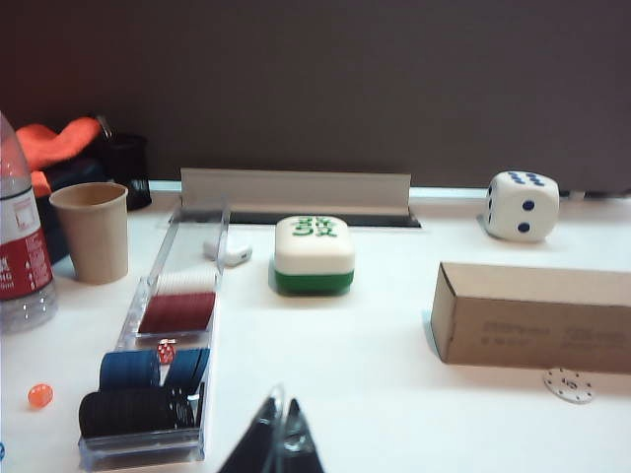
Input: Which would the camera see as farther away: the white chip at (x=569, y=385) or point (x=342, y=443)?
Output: The white chip at (x=569, y=385)
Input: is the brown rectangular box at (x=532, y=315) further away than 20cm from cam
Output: Yes
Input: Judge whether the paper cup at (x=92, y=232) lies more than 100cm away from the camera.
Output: No
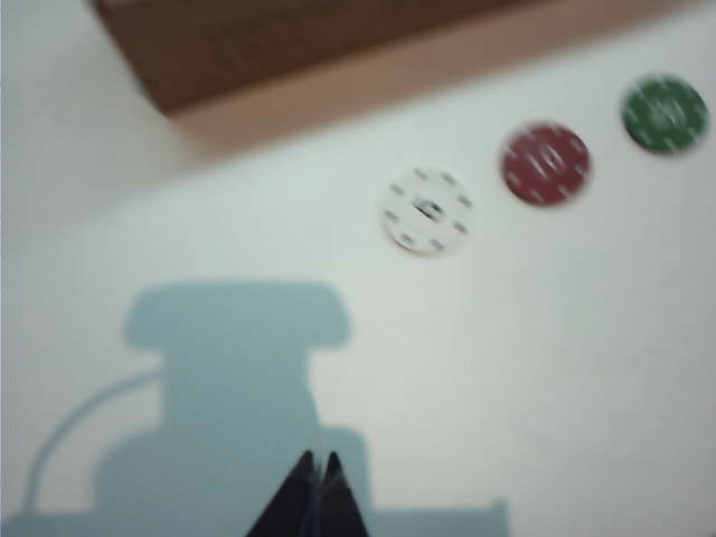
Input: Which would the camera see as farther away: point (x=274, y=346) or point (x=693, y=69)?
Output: Point (x=693, y=69)
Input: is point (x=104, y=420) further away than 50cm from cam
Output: No
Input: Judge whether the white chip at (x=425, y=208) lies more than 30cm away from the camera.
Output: No
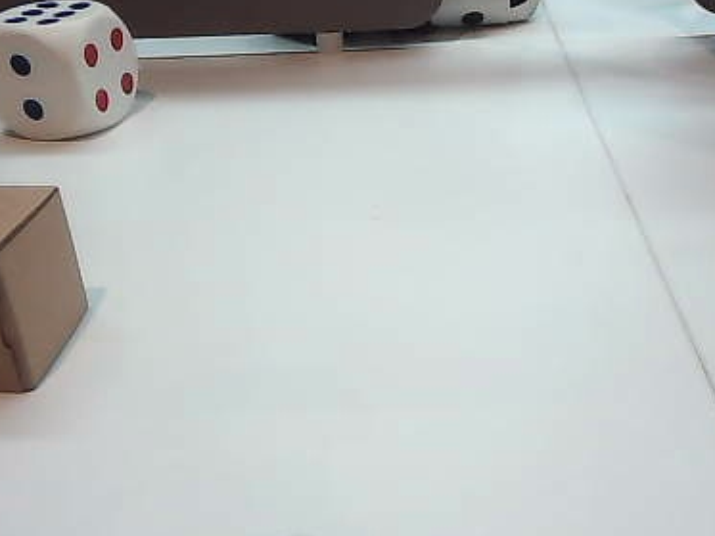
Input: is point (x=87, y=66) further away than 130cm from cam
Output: No
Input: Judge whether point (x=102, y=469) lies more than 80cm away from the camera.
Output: No
